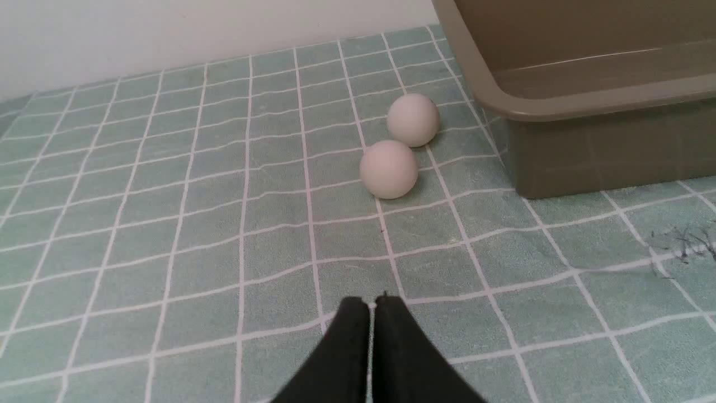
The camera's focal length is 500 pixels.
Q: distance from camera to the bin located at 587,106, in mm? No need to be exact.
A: 251
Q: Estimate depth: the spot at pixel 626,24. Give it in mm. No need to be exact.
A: 433
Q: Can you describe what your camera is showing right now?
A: I see a pale green cloth with a grid of white lines, and some light-colored round objects lying close together on it. A brown open-topped container stands at the upper right. The dark tips of my gripper are visible at the bottom.
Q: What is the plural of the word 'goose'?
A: Geese
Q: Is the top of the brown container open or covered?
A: The top of the brown container is open.
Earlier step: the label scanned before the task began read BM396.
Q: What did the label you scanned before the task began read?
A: The label read BM396.
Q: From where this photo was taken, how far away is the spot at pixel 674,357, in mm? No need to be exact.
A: 242
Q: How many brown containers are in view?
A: There is one brown container in view.
